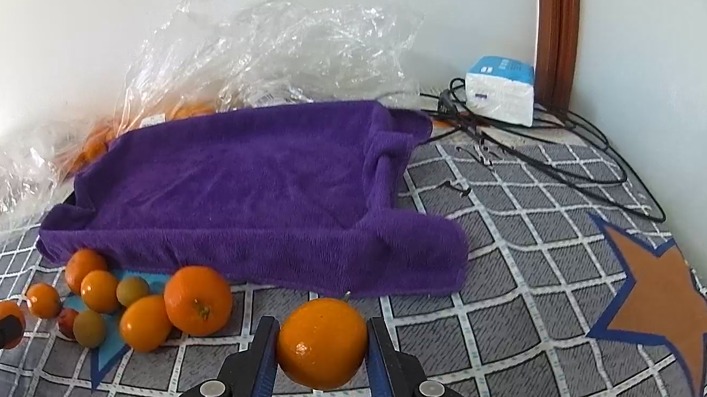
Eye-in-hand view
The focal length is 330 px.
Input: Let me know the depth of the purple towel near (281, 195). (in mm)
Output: Around 270 mm
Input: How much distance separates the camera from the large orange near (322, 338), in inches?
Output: Around 3.9 in
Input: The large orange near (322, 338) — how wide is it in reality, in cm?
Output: Around 2.8 cm
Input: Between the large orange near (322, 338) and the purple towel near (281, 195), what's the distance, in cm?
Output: Around 18.8 cm
